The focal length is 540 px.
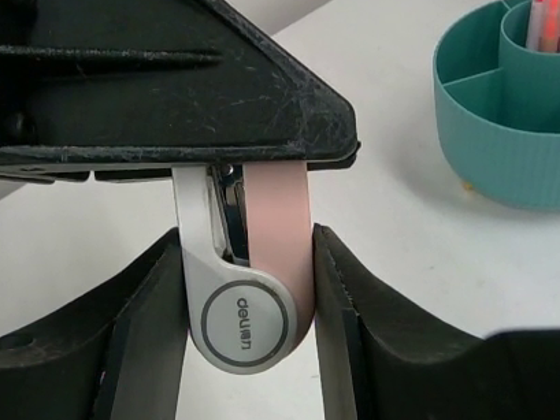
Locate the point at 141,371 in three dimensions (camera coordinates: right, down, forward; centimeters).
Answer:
(-2.2, 2.5, 8.7)

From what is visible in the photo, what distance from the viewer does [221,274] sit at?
0.13 m

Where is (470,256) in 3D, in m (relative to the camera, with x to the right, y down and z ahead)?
(0.133, 0.032, 0.382)

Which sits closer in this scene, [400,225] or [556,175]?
[556,175]

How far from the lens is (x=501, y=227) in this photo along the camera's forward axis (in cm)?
39.0

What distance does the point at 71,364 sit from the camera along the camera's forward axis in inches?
2.48

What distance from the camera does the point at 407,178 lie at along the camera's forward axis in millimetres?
437

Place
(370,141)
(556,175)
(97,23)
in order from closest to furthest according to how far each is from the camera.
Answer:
(97,23) → (556,175) → (370,141)

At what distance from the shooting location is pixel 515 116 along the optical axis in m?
0.36

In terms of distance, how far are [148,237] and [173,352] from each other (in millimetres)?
366

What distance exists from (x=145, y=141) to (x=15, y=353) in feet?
0.20

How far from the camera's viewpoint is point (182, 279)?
12.4 cm

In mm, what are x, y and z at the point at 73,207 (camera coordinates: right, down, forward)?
(-197, -3, 513)

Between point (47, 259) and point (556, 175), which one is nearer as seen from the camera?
point (556, 175)

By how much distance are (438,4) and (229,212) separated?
20.41 inches

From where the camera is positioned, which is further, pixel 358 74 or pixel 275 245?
pixel 358 74

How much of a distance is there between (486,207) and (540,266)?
58 mm

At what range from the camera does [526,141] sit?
32.3cm

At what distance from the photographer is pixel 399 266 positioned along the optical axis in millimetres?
392

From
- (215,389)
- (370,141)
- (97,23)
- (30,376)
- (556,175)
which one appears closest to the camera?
(30,376)

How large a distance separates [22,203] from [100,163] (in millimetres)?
474

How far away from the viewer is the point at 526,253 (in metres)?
0.37

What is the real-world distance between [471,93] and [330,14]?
11.43 inches
